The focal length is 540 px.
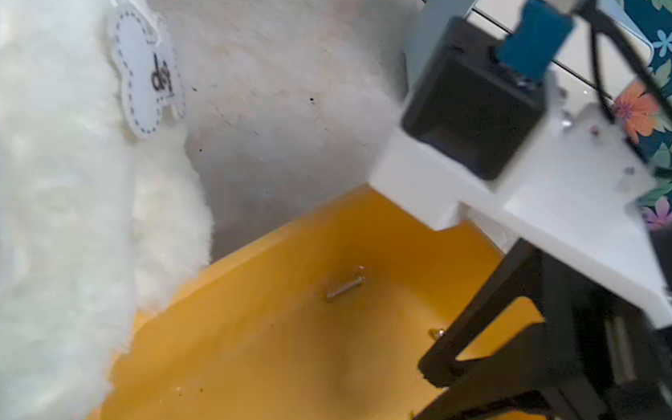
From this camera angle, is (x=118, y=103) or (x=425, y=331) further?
(x=425, y=331)

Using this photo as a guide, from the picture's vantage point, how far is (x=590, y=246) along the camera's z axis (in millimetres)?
136

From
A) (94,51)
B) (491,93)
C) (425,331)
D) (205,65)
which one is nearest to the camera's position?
(491,93)

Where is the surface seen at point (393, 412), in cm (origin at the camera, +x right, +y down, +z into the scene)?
(3.1, 10.0, 28.5)

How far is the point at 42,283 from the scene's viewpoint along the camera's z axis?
144mm

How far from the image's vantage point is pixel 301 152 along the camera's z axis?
40.1 centimetres

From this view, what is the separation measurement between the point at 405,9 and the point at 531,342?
635 mm

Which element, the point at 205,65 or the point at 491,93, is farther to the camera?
the point at 205,65

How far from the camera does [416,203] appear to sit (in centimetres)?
13.3

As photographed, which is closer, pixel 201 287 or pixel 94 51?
pixel 94 51

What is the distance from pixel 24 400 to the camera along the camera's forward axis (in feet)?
0.444

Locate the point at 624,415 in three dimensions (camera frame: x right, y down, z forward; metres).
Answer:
(0.073, 0.049, 0.133)

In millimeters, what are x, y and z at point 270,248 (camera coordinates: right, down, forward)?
(-28, 16, 236)

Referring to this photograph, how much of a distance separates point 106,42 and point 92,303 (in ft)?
0.218

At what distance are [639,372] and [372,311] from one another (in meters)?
0.199

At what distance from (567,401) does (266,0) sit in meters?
0.480

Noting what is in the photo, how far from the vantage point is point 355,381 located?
0.286 m

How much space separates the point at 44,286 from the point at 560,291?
14.5 cm

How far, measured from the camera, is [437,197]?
13.0 centimetres

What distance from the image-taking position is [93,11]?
15.0cm

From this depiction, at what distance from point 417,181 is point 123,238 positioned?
8.3cm

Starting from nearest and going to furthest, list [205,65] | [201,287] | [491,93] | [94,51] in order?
1. [491,93]
2. [94,51]
3. [201,287]
4. [205,65]

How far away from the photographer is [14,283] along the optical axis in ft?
0.464
